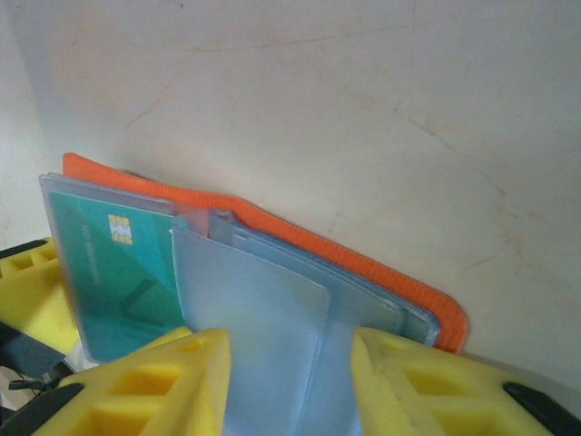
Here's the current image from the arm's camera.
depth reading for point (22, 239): 0.320 meters.
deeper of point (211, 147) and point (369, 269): Point (211, 147).
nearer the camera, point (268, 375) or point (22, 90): Point (268, 375).
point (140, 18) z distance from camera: 0.114 meters.
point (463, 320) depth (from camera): 0.077 meters.
